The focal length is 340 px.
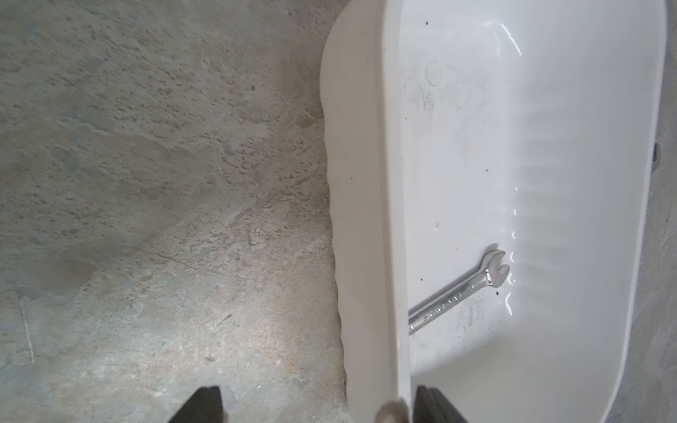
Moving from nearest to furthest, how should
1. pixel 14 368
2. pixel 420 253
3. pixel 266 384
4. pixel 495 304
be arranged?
pixel 14 368
pixel 266 384
pixel 420 253
pixel 495 304

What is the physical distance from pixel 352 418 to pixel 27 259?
0.528ft

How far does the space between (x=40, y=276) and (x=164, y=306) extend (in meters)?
0.042

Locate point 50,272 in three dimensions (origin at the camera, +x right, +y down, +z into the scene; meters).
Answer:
(-0.102, 0.020, 0.115)

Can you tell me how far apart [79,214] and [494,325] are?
0.239m

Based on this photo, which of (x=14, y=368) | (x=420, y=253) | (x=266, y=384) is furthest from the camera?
(x=420, y=253)

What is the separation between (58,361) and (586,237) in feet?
0.832

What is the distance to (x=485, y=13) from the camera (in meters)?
0.179

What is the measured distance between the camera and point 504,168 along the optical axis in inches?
8.24

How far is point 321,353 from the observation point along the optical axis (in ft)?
0.578

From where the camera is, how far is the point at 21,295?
0.112 m

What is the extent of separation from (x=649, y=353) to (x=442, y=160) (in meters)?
0.384

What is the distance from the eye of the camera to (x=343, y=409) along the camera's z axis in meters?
0.190

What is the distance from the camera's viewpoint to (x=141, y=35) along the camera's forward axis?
11.5 centimetres

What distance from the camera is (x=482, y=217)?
0.681 ft

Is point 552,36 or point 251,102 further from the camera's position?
point 552,36

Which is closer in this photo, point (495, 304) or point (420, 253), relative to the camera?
point (420, 253)

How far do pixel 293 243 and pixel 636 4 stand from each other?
180 mm

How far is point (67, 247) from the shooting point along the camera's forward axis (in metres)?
0.116

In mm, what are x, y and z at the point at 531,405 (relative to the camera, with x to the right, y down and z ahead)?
(114, 107, 207)

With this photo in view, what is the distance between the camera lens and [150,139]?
0.401 feet

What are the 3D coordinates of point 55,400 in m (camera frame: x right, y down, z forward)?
(-0.105, 0.066, 0.123)

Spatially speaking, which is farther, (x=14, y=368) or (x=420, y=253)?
(x=420, y=253)
